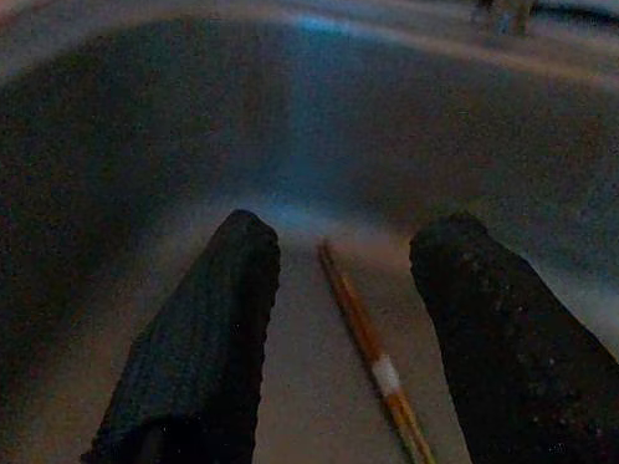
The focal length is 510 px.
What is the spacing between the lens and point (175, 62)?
30.1cm

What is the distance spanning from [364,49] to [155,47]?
13.1 centimetres

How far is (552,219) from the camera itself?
0.361 m

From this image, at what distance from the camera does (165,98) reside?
30.5cm

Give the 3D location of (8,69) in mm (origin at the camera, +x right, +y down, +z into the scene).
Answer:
(-131, -71, 211)

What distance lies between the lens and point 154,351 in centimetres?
6.5

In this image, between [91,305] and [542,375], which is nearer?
[542,375]

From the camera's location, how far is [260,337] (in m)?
0.082

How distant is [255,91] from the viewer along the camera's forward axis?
13.12 inches

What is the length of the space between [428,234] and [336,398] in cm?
24.0

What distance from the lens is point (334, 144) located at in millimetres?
359

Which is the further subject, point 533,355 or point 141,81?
point 141,81

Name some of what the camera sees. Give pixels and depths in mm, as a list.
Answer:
- thin wooden chopstick (374, 371): 330 mm

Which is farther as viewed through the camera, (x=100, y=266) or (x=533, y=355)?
(x=100, y=266)

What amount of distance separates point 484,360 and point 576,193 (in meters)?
0.318

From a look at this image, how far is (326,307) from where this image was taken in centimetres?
36.5

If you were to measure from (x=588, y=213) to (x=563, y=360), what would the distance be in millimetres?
335

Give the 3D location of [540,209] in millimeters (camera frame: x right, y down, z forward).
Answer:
(167, -17, 359)
